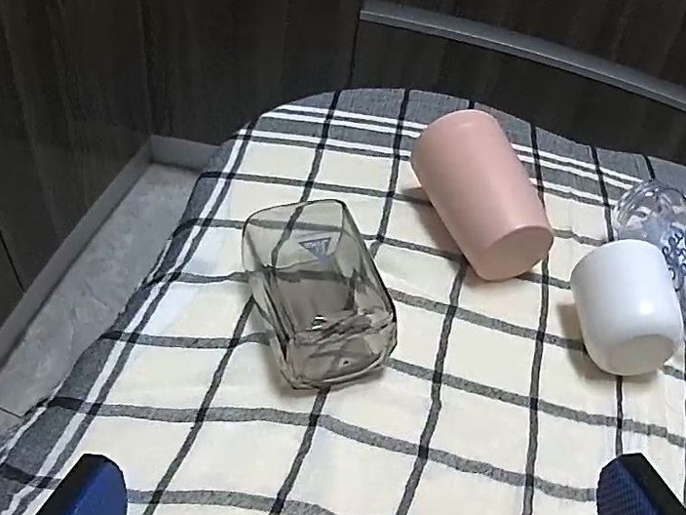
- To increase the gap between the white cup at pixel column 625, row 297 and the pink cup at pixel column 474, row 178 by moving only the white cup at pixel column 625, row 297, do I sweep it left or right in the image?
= right
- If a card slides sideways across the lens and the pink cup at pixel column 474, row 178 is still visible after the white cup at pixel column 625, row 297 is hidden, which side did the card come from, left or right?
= right
